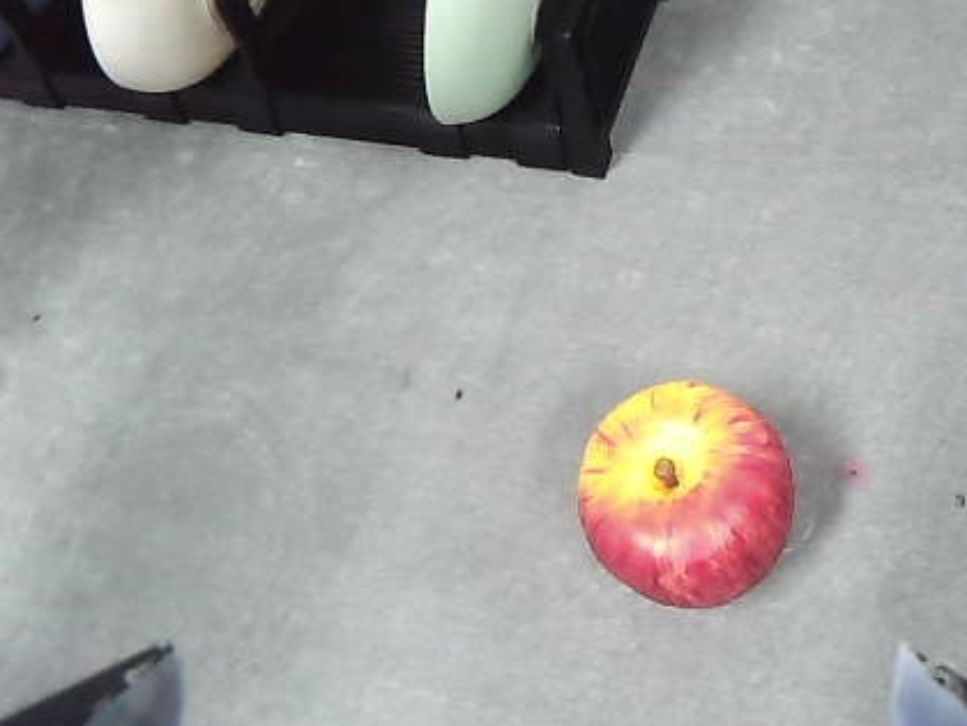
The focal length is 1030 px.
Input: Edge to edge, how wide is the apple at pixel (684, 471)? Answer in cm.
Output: Something like 7.0 cm.
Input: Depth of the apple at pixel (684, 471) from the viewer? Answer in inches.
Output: Around 12.9 in.
